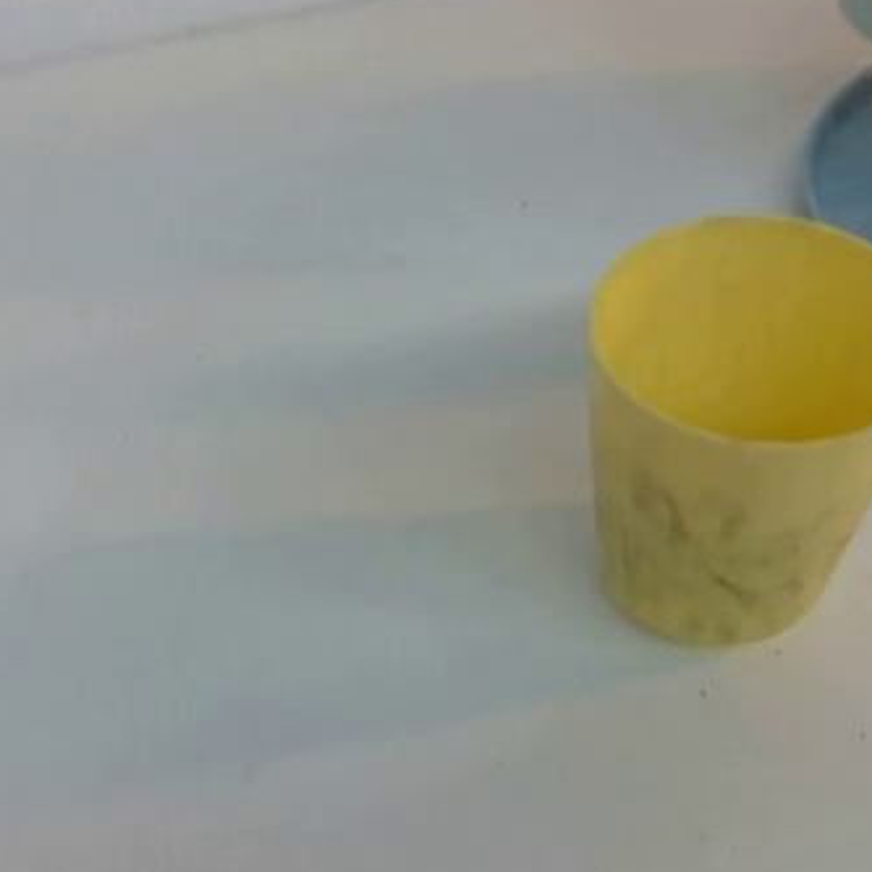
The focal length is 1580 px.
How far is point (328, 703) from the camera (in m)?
0.401
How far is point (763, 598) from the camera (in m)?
0.388
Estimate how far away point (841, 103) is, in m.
0.551
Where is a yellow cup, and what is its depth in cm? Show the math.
Pixel: (763, 344)
Opposite edges: (767, 218), (767, 635)
Size in the image = 635 − 218 = 417 px
Physical size ≈ 10.3 cm
Depth = focal length × physical size / size in the image = 1580 × 10.3 / 417 = 39.0 cm
